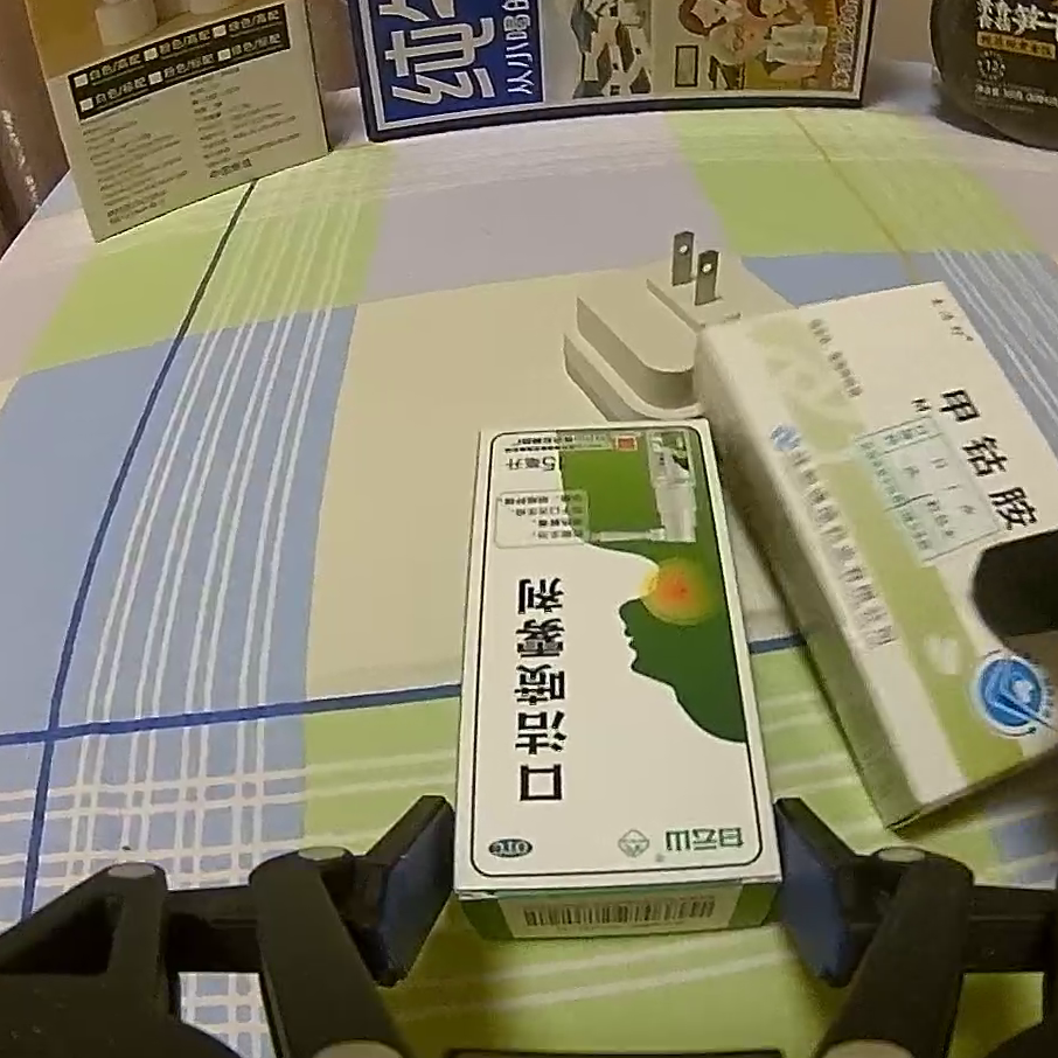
The green spray box measures 5.2 cm across.
Seen from the camera, the checked tablecloth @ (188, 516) lies at a depth of 23.2 cm.
Comparing how far the charger plug and the green spray box are from the camera, the farther is the charger plug.
